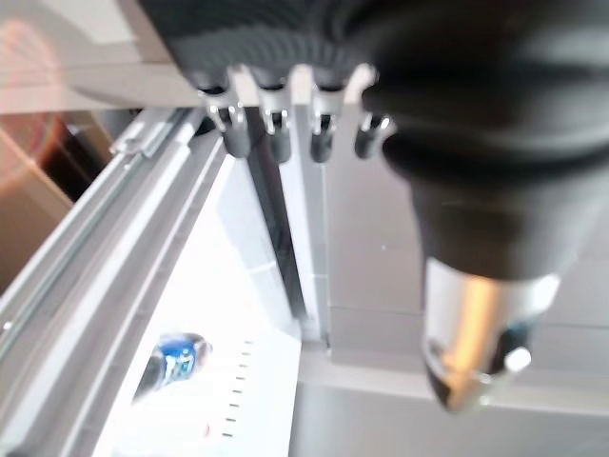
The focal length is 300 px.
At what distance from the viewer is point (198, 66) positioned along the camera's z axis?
0.080 m

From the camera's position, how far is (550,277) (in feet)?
0.208

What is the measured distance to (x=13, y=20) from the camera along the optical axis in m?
0.202

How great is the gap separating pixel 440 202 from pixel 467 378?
5.2 centimetres

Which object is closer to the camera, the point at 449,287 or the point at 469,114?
the point at 469,114

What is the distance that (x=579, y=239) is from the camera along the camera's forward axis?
0.061 m

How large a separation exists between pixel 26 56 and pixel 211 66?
25.2 cm

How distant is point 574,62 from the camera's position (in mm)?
42

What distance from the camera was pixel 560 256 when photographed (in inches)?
2.37

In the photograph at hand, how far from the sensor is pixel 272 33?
6.5 cm

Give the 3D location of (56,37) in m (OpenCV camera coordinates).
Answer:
(-0.180, -0.147, 0.208)

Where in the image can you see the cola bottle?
(172,357)

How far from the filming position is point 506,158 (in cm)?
5.2

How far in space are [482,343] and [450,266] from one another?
0.022 m

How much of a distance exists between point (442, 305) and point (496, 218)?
29 mm

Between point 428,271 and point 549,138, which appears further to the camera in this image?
point 428,271

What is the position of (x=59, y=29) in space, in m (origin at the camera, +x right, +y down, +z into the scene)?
(-0.175, -0.151, 0.204)
